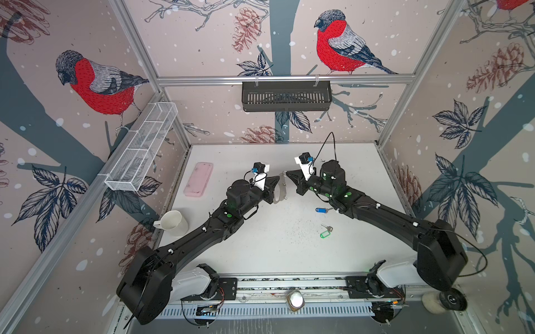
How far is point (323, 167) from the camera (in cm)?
63.1
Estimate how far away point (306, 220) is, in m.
0.929
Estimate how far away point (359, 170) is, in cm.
111.1
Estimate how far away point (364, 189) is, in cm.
103.3
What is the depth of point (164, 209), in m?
1.033
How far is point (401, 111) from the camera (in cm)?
107.6
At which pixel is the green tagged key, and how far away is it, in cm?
(325, 234), 88.3 cm
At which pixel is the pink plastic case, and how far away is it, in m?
(196, 186), 1.030 m
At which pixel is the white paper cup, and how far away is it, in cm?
(172, 219), 82.8 cm
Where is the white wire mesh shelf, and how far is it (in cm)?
(151, 130), 87.9 cm
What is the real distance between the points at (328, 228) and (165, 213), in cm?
69.9
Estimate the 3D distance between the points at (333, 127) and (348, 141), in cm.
16.2
